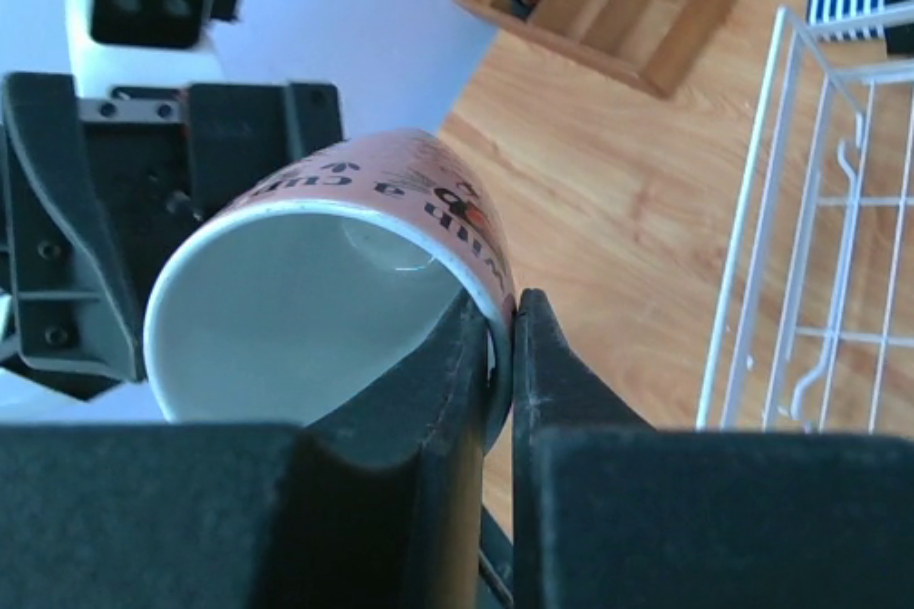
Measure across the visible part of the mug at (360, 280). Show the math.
Real size ≈ 6.3 cm
Edge pixels: (165, 264), (514, 294)
Apparent size = √((514 − 165)² + (294 − 264)²) = 350 px
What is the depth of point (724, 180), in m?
0.56
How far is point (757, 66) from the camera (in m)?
0.58
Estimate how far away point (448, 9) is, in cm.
85.3
